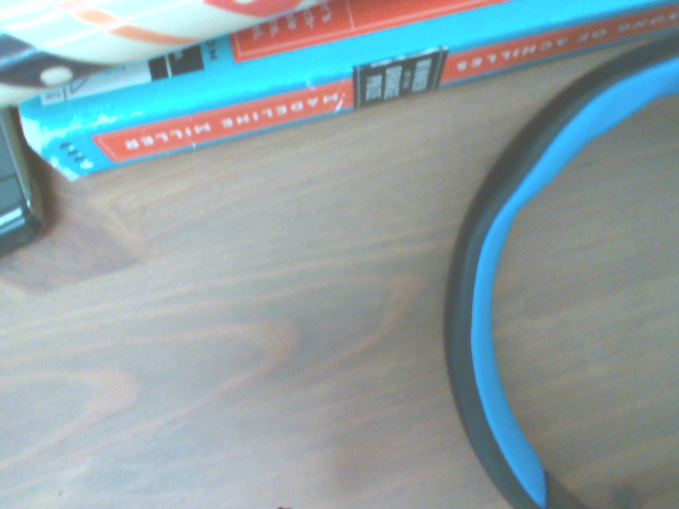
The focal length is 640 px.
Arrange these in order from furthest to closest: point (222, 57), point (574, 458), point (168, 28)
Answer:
point (574, 458), point (222, 57), point (168, 28)

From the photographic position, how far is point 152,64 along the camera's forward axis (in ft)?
0.497

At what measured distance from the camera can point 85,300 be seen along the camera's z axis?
185 millimetres

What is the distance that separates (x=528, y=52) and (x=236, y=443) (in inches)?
5.26

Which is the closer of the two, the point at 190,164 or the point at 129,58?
the point at 129,58

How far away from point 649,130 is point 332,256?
0.323 ft

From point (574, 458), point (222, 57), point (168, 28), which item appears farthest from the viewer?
point (574, 458)

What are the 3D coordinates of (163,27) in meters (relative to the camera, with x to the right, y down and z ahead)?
(-0.032, -0.040, 0.117)

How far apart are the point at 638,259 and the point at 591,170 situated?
0.094 ft

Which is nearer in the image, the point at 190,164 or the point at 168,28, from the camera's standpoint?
the point at 168,28

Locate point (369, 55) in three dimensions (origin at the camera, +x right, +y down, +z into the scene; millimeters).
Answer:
(7, -47, 156)

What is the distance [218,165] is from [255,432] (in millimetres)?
77

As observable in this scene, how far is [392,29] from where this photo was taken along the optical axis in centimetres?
15.5

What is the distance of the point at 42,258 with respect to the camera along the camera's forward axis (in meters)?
0.186

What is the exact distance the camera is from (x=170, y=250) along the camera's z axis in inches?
7.32

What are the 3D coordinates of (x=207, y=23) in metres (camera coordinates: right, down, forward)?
(-0.025, -0.042, 0.120)

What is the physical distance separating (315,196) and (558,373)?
8.5cm

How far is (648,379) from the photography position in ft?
0.600

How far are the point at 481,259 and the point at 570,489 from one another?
0.072 metres

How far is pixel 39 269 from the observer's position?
18.6cm

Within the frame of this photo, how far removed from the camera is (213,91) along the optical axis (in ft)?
0.505

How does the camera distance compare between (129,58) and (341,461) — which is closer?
(129,58)

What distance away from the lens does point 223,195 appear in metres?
0.187
